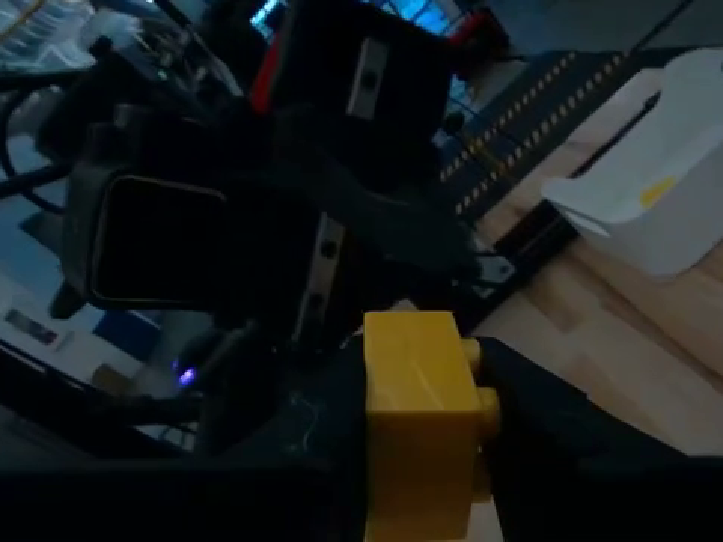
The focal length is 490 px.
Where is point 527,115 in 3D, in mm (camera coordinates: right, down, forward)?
(1045, -976, 3010)

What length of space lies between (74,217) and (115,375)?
4.790 meters

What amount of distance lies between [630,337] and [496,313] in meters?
0.161

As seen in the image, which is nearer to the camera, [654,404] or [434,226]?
[434,226]

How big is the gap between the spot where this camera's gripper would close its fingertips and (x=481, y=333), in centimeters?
44.3

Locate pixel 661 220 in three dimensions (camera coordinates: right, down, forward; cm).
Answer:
(23.3, -3.9, 36.7)

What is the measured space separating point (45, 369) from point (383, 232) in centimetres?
50.9

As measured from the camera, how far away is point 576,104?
8.908 ft

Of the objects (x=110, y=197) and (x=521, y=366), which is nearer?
(x=521, y=366)

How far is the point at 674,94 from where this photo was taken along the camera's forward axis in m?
0.467

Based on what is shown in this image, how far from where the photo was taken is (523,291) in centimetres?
52.6

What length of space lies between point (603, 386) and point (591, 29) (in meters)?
3.226

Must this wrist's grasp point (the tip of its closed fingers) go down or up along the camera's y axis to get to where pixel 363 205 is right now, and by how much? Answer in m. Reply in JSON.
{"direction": "up", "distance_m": 0.037}

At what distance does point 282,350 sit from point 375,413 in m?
0.115

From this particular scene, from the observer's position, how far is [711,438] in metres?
0.299

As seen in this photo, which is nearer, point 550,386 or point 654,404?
point 550,386

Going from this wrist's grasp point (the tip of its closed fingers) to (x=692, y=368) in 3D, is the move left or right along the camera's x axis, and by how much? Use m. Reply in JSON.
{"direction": "right", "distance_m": 0.222}

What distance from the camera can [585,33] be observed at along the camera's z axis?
294.1 centimetres

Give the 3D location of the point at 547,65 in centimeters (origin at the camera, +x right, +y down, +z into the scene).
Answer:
(123.5, -136.2, 317.3)

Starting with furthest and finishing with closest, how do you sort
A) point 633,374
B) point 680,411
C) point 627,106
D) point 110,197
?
point 627,106, point 633,374, point 680,411, point 110,197

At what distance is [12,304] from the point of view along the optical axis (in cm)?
422.7

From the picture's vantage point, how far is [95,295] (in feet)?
0.530

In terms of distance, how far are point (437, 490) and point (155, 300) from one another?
0.415 feet

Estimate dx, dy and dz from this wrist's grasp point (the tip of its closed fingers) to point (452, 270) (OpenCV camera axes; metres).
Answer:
(0.008, -0.019, 0.013)

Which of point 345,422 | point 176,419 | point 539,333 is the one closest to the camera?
point 345,422

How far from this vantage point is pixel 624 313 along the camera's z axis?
0.411m

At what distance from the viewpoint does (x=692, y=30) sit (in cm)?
202.8
